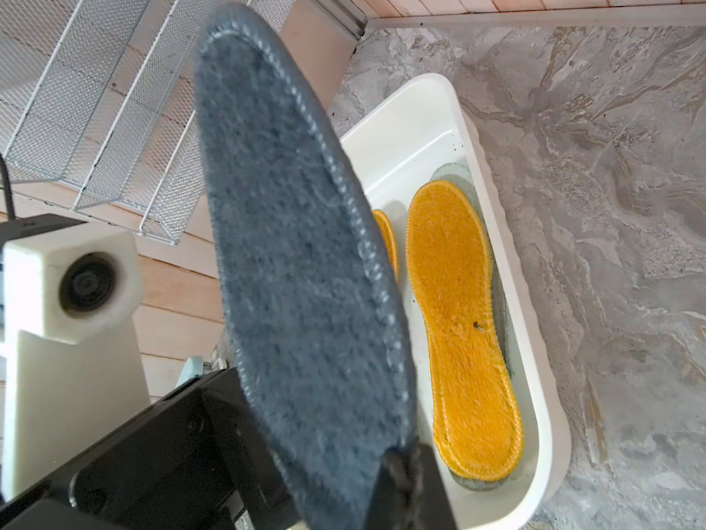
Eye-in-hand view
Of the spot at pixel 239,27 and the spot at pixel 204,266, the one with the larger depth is the spot at pixel 204,266.
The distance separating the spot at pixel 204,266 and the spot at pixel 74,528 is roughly 63 cm.
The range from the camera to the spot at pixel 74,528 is 13 cm.
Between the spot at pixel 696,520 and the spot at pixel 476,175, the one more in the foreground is the spot at pixel 696,520.
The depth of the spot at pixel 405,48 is 56 cm.
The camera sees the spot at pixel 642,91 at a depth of 30 cm.
